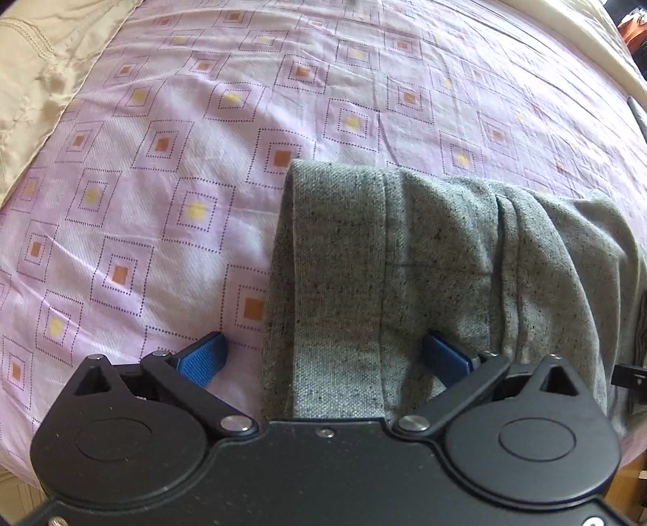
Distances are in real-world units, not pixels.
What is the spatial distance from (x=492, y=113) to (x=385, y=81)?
11.1 cm

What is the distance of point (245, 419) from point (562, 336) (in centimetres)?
18.7

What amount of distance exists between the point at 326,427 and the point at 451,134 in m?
0.231

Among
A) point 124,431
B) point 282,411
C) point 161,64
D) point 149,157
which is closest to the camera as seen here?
point 124,431

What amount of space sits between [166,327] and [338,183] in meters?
0.119

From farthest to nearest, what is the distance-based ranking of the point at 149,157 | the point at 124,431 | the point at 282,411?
the point at 149,157 → the point at 282,411 → the point at 124,431

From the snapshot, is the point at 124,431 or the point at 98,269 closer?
the point at 124,431

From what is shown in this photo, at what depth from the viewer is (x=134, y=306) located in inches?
5.82

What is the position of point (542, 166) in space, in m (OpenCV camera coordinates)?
(0.210, -0.096, 0.227)

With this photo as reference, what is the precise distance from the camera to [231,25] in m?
0.219

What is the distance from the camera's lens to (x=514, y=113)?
0.242m

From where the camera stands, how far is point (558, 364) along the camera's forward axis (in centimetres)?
7.0

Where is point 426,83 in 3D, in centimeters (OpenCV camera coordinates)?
(9.0, -16.2, 22.5)

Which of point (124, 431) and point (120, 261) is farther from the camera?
point (120, 261)

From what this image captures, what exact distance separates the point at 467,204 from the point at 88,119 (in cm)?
29.5

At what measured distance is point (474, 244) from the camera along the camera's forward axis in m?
0.142

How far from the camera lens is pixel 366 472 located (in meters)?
0.047

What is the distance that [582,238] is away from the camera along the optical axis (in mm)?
176

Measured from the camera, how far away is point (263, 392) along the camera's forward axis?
0.139 meters

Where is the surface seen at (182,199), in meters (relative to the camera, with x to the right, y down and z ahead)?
(-0.088, -0.040, 0.168)

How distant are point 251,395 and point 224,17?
345 mm

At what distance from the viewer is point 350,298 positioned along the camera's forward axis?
13.9 cm

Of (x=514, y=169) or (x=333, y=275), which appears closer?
(x=333, y=275)
